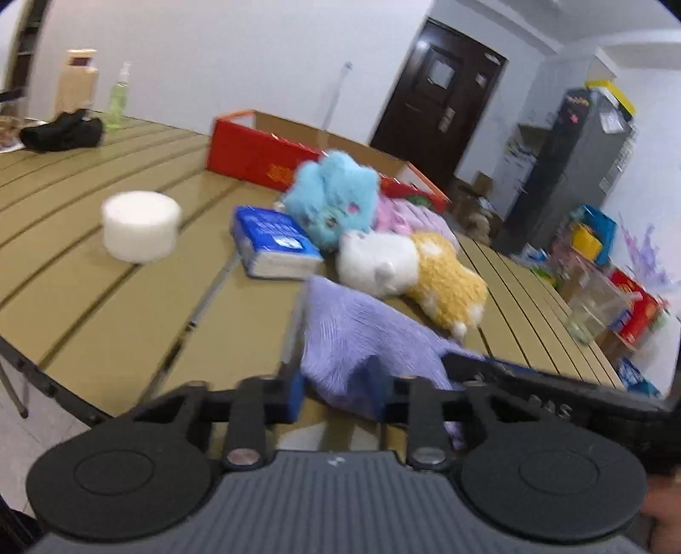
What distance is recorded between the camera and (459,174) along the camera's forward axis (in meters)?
3.61

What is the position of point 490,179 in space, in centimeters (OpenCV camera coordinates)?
(190.8, -130.4, 345.0)

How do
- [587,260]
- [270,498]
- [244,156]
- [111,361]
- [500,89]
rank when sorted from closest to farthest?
1. [270,498]
2. [111,361]
3. [244,156]
4. [587,260]
5. [500,89]

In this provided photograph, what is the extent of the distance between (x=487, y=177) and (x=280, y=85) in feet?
9.94

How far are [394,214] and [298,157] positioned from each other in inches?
5.61

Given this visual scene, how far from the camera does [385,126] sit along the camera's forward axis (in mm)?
3451

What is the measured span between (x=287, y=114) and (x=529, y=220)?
196.4 cm

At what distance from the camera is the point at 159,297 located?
17.3 centimetres

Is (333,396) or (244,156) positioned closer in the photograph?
(333,396)

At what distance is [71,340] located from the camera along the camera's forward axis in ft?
0.40

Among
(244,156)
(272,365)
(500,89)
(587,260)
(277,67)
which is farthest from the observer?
(500,89)

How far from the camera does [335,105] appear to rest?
4.599 ft

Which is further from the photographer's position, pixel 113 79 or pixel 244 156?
pixel 113 79

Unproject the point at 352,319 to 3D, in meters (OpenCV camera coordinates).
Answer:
(0.008, 0.018, 0.165)

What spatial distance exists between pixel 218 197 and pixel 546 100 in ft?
12.59

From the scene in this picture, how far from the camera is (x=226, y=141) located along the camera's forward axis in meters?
0.35

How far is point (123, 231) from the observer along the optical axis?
0.17m

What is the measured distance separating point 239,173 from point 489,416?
0.39 metres

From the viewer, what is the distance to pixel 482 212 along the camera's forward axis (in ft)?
9.65

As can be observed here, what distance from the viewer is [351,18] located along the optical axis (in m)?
1.15

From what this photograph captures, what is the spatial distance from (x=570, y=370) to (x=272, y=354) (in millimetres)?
354

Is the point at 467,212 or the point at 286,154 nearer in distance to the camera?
the point at 286,154

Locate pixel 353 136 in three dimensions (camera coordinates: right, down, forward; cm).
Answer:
(8.2, -74.9, 148.1)
